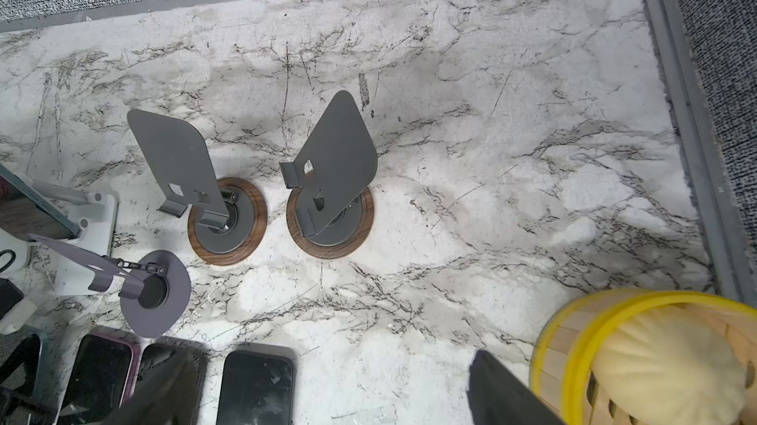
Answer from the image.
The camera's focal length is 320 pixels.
**Question:** Report the distance the white phone stand located at x=86, y=222 lies ahead of the fingertips along the gripper's heading. (in cm)
**Answer:** 24.3 centimetres

**Question:** how far left-right is the white phone stand located at x=86, y=222 relative to the hand
(in cm)
**Answer:** left 28.0 centimetres

